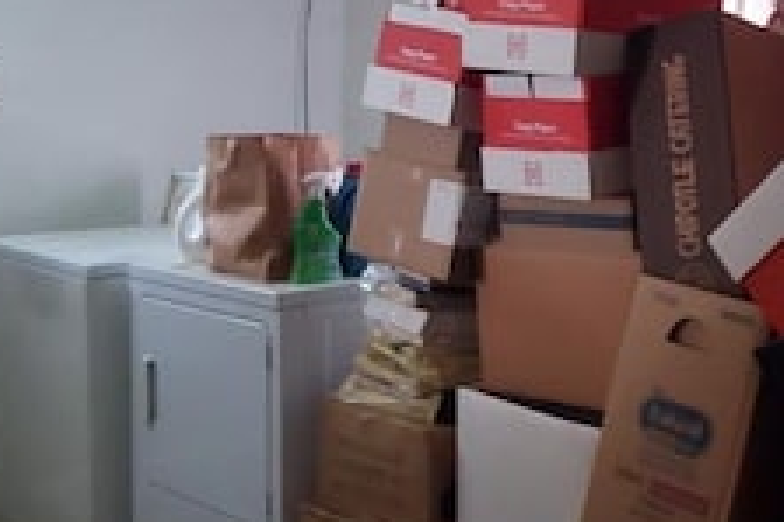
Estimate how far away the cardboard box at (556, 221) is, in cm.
224.4
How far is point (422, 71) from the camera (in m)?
2.439
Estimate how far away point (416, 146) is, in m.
2.457
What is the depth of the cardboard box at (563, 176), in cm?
220.5
